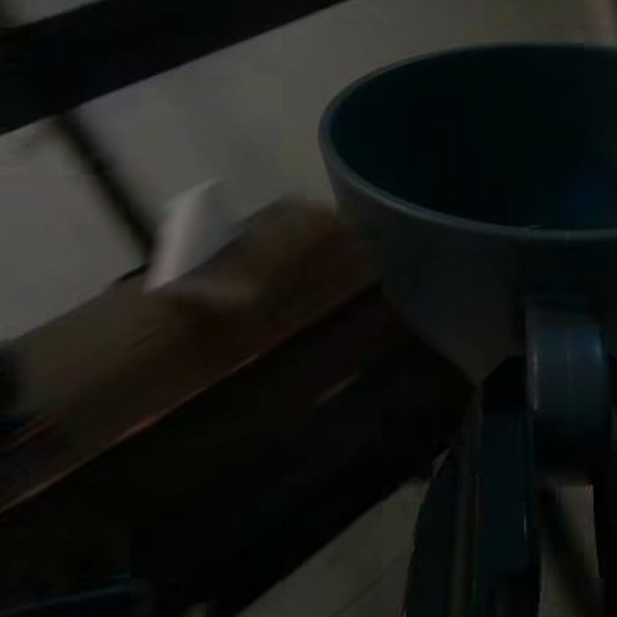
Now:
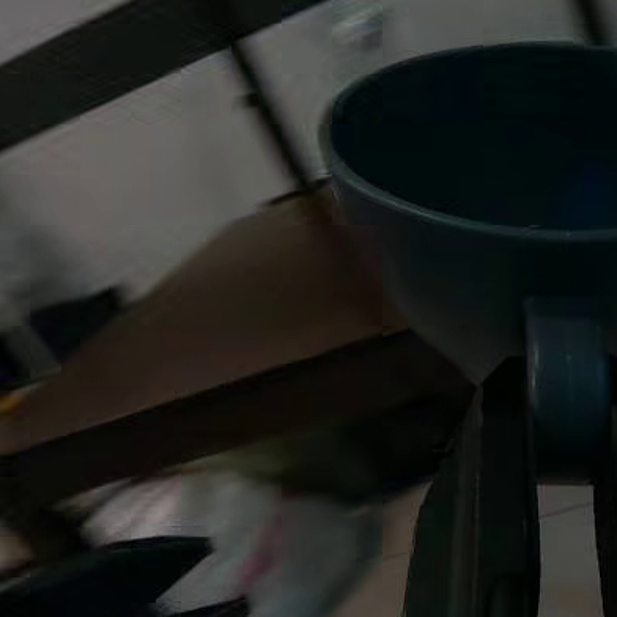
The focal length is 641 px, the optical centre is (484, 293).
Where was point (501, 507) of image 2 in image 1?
on the gripper
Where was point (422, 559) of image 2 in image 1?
on the gripper
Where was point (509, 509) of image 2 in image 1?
on the gripper
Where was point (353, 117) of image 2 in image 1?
on the gripper
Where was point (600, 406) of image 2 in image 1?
on the gripper
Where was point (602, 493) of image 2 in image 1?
on the gripper
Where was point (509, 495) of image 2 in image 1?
on the gripper
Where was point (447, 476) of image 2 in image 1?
on the gripper
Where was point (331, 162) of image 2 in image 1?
on the gripper
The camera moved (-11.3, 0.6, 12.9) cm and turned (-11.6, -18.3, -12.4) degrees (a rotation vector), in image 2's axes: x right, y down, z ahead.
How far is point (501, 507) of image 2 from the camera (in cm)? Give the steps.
Same point in image 1: it moves with the camera, so can't triangulate
Estimated depth ≈ 7.2 cm
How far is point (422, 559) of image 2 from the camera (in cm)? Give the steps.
Same point in image 1: it moves with the camera, so can't triangulate
Estimated depth ≈ 7.4 cm
